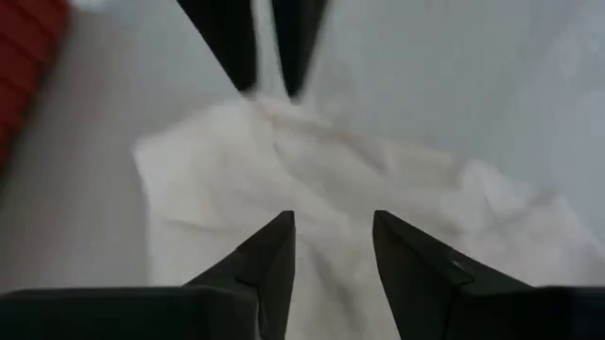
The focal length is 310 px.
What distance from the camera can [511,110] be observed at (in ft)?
0.619

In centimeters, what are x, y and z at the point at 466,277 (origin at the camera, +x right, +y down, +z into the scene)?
(3.2, 2.1, 6.1)

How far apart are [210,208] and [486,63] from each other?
0.209 meters

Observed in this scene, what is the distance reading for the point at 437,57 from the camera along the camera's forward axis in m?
0.214

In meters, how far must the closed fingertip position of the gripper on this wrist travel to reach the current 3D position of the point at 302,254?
0.076

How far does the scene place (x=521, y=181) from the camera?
172mm

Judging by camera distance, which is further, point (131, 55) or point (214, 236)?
point (131, 55)

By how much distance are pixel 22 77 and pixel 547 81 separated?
0.395m

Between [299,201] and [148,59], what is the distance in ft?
0.654

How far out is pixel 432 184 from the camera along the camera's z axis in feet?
0.594

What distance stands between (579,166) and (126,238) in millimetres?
283

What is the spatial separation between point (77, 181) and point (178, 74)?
116mm

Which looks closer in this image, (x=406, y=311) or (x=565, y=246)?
(x=406, y=311)

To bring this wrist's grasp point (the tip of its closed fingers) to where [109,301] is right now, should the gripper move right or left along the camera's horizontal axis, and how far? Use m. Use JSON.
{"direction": "left", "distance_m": 0.033}

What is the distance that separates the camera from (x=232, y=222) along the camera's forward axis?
197mm

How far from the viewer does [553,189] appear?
0.167 metres

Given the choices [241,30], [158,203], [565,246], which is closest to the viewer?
[241,30]

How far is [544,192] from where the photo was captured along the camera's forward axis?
0.168 m

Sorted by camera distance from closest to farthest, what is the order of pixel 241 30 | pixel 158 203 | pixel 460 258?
pixel 460 258 → pixel 241 30 → pixel 158 203

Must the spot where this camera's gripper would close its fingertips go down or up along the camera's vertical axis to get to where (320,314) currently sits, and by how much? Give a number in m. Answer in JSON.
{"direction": "down", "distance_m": 0.058}

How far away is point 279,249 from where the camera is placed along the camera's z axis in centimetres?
7.4

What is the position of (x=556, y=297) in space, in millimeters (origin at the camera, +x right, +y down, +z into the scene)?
(30, 15, 36)

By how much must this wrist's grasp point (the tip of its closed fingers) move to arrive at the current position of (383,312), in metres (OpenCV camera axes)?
(0.031, 0.054, 0.050)

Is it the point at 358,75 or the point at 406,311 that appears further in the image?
the point at 358,75

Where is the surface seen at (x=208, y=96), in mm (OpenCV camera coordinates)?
(-77, -60, 242)

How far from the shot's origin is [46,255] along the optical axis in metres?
0.216

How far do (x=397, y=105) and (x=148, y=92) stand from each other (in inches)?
7.97
